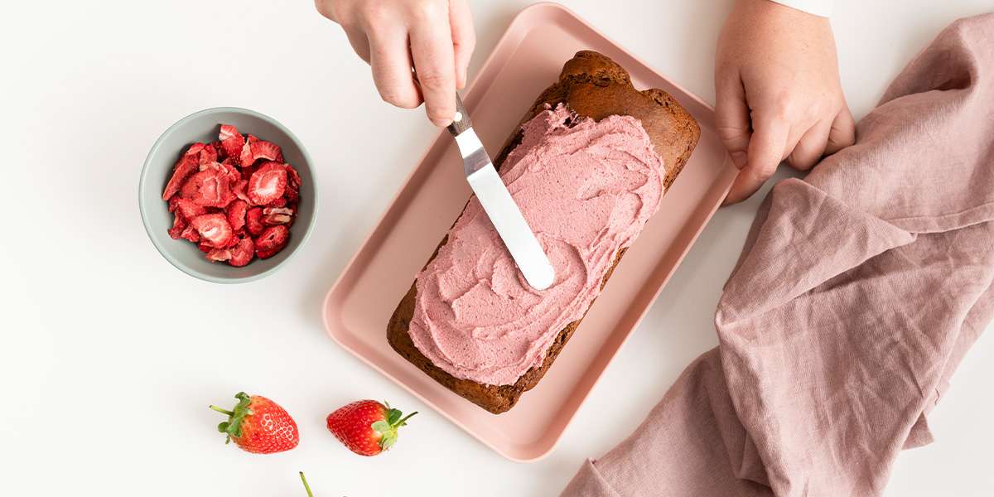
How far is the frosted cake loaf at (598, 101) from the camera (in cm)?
94.5
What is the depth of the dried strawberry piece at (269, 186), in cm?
94.3
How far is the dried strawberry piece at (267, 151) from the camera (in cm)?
95.0
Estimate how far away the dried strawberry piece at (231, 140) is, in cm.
95.2
